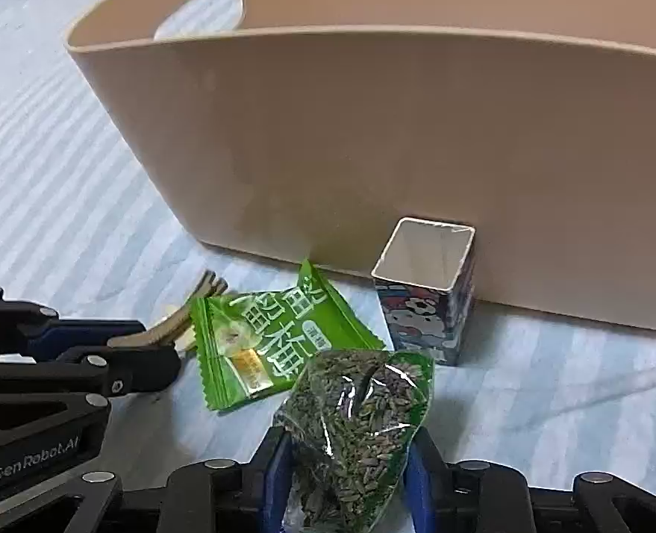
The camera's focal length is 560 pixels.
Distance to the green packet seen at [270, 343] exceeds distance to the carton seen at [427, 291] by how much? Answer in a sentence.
With the carton seen at [427, 291] set to zero depth, the green packet seen at [270, 343] sits at 4.4cm.

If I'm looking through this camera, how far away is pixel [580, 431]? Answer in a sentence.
Along the camera's viewing axis, pixel [580, 431] is 16.1cm out.

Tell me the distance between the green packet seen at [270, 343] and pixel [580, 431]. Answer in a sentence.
distance from the green packet seen at [270, 343] to pixel [580, 431] is roughly 11.2cm

